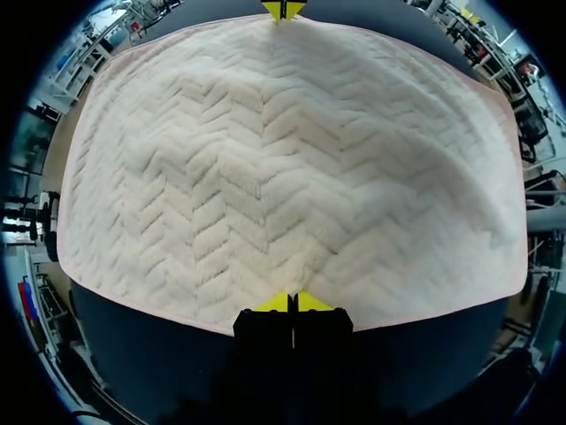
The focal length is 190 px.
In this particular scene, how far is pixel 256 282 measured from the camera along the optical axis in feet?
0.357

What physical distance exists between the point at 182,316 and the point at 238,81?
18.6 cm

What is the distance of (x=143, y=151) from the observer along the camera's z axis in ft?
0.368

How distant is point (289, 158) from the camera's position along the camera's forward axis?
11.3cm

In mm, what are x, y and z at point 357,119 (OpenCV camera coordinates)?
(49, -73, 116)

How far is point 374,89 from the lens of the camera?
12.1 centimetres

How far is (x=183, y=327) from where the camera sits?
107 mm

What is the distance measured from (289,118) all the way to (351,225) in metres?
0.082

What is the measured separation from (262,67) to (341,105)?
7.6cm

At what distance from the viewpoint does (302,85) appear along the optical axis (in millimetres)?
118

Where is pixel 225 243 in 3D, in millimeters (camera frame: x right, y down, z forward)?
(-40, 15, 110)

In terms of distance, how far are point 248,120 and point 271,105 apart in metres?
0.020

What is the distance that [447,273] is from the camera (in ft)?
0.363

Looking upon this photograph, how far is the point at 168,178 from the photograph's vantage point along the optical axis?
0.111 metres

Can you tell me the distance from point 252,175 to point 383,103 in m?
0.123

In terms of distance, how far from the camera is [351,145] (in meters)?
0.115

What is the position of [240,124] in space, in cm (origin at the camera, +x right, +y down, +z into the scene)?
(-3.5, -6.6, 11.5)

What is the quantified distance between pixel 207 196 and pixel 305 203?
0.205 ft
